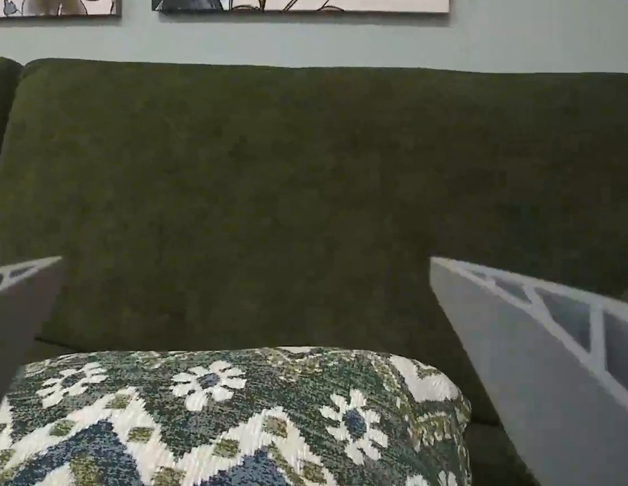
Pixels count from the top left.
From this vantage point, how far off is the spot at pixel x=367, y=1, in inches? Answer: I'd estimate 38.9 in.
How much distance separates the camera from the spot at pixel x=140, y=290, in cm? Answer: 74.4 cm or so.
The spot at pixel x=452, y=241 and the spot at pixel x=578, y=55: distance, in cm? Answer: It's about 55.9 cm.
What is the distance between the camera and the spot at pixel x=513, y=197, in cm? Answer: It's roughly 67.5 cm from the lens.
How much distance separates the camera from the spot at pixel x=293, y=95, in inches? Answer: It's roughly 29.3 in from the lens.
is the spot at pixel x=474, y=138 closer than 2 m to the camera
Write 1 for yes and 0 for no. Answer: 1
